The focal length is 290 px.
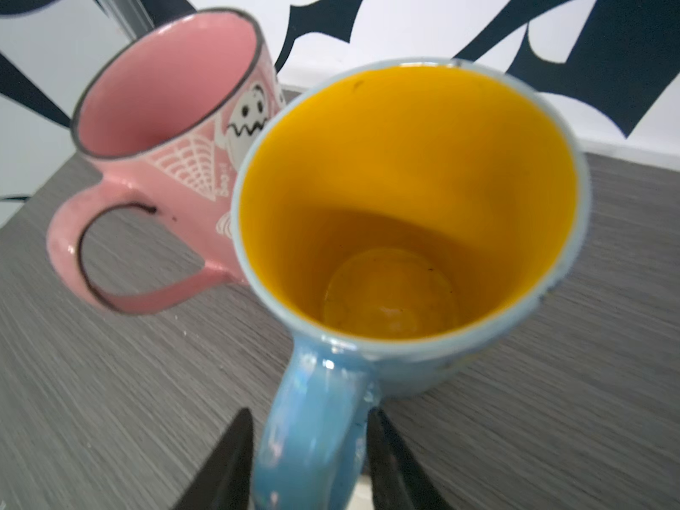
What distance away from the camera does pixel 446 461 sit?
0.451 ft

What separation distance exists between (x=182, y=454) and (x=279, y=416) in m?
0.140

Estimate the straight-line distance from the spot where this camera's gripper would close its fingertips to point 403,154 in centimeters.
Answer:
9.1

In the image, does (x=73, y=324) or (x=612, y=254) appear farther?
(x=73, y=324)

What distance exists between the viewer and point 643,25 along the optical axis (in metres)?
0.177

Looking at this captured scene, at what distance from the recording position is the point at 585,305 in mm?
159

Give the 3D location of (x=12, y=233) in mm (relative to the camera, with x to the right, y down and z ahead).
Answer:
(-340, -20, 266)

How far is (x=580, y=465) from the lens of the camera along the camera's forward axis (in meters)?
0.131

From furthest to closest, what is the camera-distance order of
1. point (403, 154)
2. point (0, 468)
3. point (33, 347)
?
point (33, 347), point (0, 468), point (403, 154)

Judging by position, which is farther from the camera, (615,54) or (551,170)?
(615,54)

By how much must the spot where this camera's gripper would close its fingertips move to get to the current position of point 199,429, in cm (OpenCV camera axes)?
(-7.3, 4.3, 6.3)

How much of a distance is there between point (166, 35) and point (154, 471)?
21.0 centimetres

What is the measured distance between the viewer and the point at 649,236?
171 mm

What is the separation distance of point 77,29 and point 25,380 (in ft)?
1.240

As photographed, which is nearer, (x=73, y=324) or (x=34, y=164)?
(x=73, y=324)

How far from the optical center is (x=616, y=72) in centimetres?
19.7

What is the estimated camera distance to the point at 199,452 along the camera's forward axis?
152mm

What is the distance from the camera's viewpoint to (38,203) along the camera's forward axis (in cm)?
27.9

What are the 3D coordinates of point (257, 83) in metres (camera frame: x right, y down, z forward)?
(-0.030, -0.057, 0.100)

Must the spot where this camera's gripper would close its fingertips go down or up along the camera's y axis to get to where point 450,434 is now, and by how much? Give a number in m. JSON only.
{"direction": "down", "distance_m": 0.029}

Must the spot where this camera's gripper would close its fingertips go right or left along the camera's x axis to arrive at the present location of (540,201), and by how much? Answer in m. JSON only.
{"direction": "right", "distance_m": 0.058}

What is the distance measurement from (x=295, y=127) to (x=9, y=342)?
29.8 centimetres

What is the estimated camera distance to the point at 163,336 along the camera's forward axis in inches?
7.37

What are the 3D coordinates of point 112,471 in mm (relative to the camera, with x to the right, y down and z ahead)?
(-133, 118, 154)

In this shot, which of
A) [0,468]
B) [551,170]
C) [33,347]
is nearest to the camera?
[551,170]

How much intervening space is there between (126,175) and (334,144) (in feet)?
0.234

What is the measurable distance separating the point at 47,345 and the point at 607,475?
34.4 centimetres
